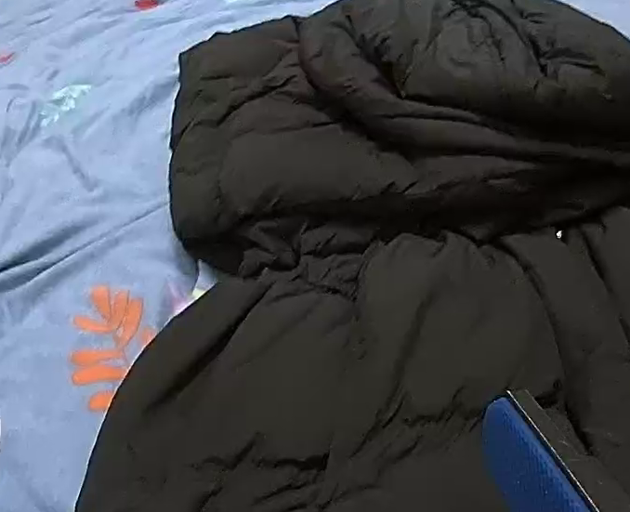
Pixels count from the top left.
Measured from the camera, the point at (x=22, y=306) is 39 cm away.
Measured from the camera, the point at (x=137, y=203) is 46 cm away.
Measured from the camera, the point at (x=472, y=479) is 24 cm away.
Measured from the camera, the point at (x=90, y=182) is 49 cm away.
